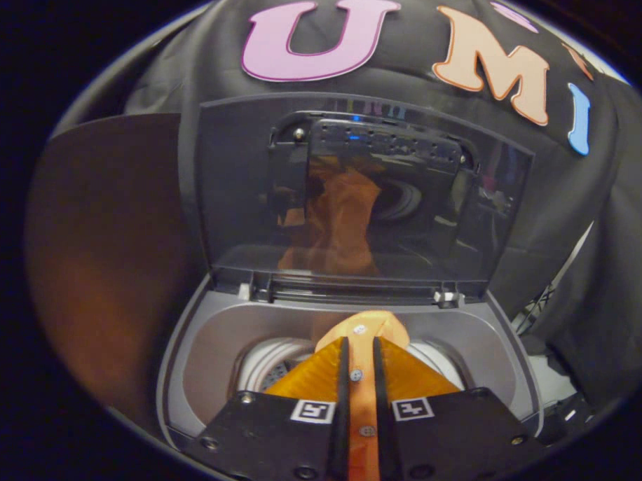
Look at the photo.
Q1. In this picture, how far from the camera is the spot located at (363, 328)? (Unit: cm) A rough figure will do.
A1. Approximately 15 cm

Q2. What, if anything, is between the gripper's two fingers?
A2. A light orange item is between the gripper's fingers.

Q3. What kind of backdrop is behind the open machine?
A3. Black cloth with large colourful letters on it hangs behind the machine.

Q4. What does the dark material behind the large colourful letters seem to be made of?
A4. Black fabric

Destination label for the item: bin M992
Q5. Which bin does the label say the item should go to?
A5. The label says the item should go to bin M992.

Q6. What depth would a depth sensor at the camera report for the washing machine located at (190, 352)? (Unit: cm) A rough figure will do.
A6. Approximately 15 cm

